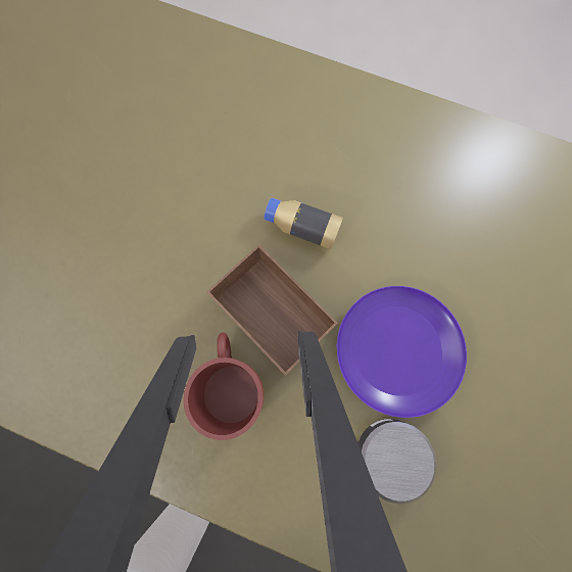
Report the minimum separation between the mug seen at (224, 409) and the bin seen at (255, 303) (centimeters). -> Approx. 1.6 cm.
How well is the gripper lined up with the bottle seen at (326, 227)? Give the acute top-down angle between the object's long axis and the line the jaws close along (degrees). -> Approx. 23 deg.
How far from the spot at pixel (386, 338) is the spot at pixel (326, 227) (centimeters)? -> Approx. 16.0 cm.
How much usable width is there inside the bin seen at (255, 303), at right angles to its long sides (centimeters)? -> Approx. 7.9 cm.
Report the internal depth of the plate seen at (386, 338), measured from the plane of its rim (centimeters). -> Approx. 1.5 cm.
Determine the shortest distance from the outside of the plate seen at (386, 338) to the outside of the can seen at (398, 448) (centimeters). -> Approx. 0.4 cm.
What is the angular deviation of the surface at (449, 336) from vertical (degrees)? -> Approx. 59 deg.
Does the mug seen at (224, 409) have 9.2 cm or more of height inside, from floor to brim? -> No.
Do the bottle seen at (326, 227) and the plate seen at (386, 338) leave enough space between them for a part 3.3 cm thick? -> Yes.
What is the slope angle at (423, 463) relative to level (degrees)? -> Approx. 0 deg.
